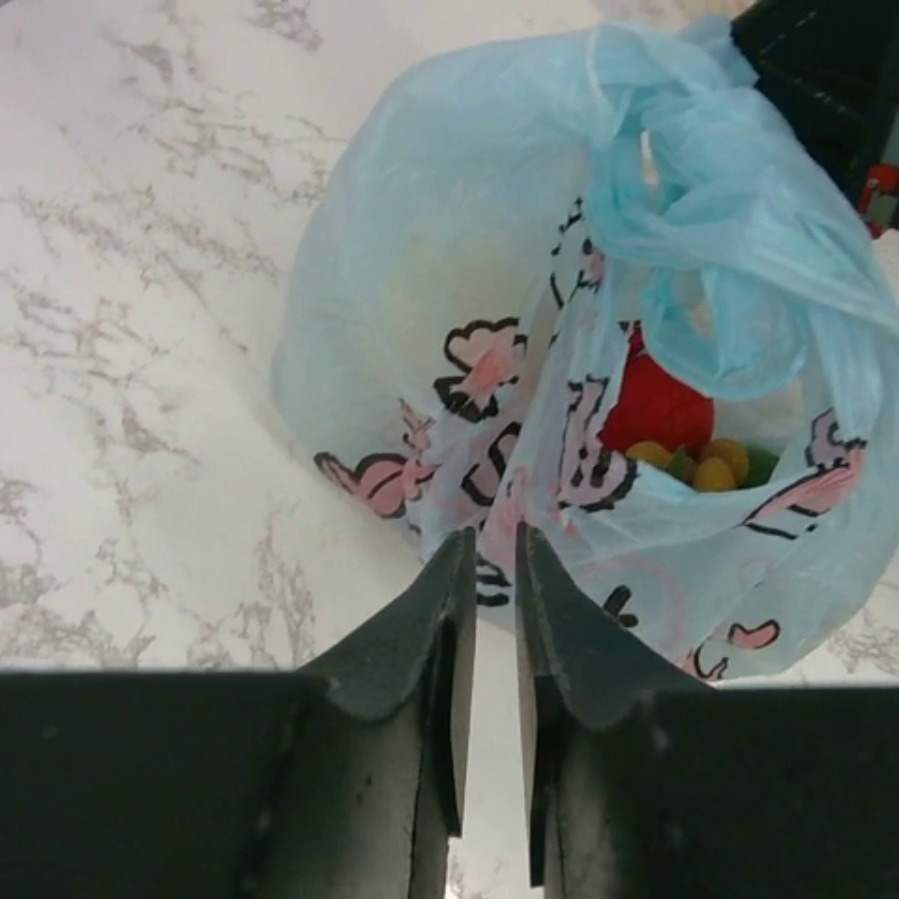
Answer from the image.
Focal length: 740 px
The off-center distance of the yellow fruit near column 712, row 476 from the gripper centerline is 9.0 centimetres to the right.
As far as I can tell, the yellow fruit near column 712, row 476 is 30.7 centimetres from the camera.
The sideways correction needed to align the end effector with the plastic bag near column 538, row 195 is 1.2 centimetres to the right.
